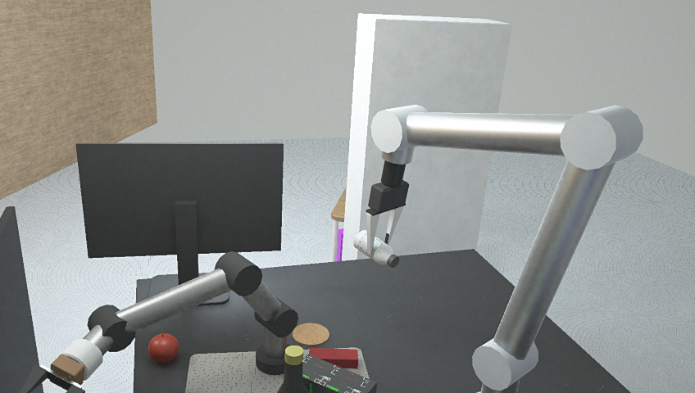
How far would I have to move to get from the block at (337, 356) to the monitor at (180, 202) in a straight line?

I'd say 0.58m.

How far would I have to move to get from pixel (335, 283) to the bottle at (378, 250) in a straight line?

I'd say 0.41m.

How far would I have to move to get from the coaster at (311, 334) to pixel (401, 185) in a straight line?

I'd say 0.47m.

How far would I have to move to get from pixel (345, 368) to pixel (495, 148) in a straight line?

I'd say 0.65m.

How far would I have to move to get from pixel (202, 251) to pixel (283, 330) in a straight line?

I'd say 0.43m.

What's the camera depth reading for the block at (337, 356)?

Looks like 1.40m.

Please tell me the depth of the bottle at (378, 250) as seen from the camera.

The camera is 1.40m from the bottle at (378, 250).

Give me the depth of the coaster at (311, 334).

Close to 1.52m.

